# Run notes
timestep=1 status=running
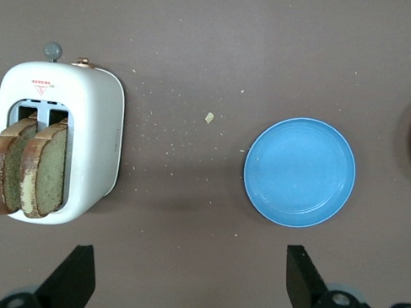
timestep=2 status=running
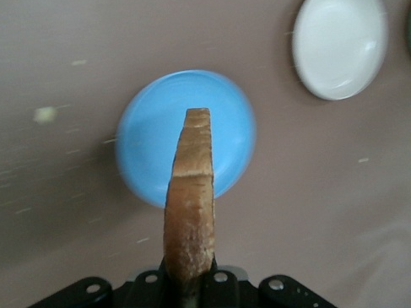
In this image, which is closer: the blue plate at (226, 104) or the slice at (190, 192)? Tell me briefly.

the slice

